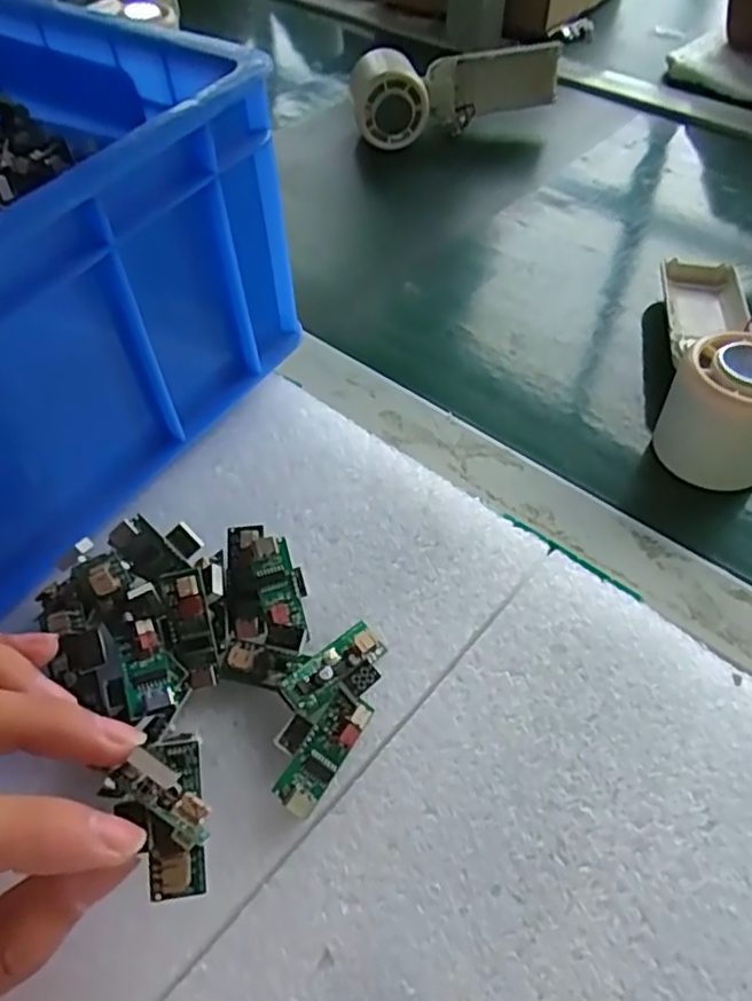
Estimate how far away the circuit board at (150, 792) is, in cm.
16.9
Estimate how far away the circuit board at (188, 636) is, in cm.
23.3
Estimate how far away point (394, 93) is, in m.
0.503
